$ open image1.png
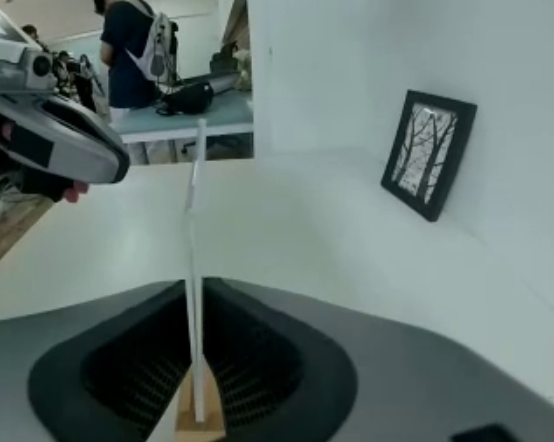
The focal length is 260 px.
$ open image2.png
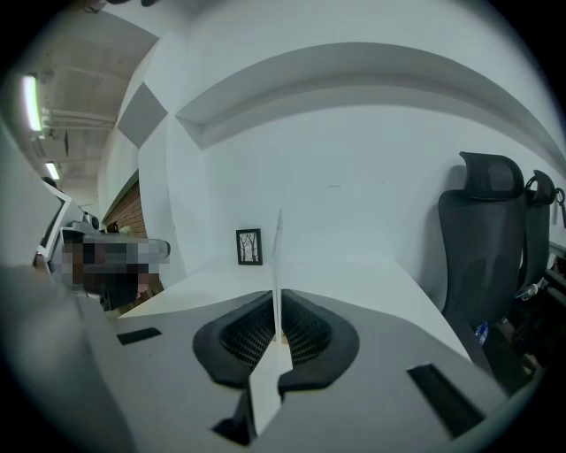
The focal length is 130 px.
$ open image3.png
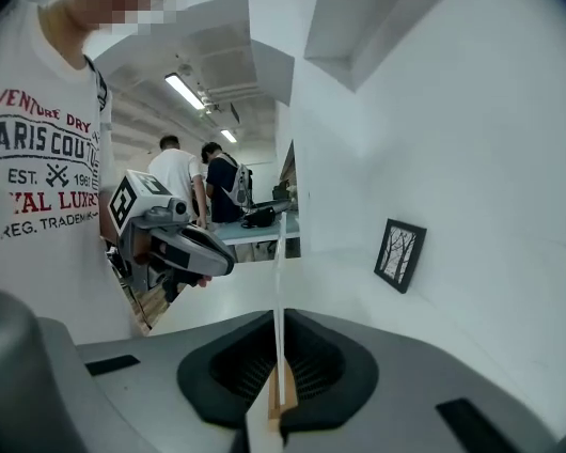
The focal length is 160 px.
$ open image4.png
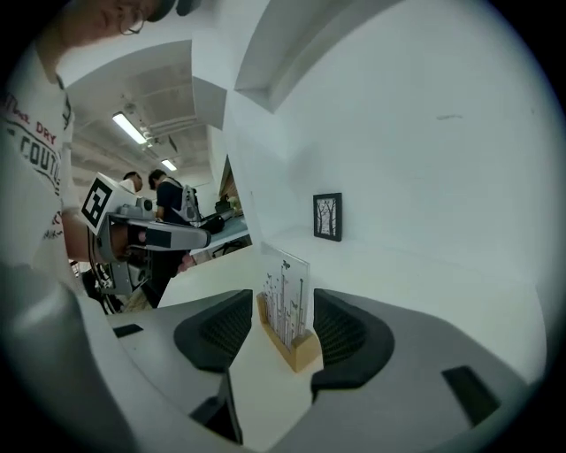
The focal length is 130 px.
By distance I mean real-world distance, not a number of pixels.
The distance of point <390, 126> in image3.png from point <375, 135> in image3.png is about 73 millimetres.
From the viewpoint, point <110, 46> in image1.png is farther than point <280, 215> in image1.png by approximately 602 millimetres.
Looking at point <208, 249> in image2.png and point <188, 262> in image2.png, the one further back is point <208, 249> in image2.png.
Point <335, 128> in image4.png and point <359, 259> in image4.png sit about 356 millimetres from each other.
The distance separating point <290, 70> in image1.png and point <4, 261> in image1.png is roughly 569 millimetres.
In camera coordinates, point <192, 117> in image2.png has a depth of 469 millimetres.
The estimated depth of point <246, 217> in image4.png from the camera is 817 millimetres.
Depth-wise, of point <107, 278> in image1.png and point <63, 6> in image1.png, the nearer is point <107, 278> in image1.png.
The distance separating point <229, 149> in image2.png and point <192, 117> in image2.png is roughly 269 millimetres.
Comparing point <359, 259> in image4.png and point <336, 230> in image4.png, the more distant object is point <336, 230> in image4.png.
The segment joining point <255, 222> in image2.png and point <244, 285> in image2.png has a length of 249 millimetres.
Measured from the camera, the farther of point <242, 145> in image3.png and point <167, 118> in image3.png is point <242, 145> in image3.png.
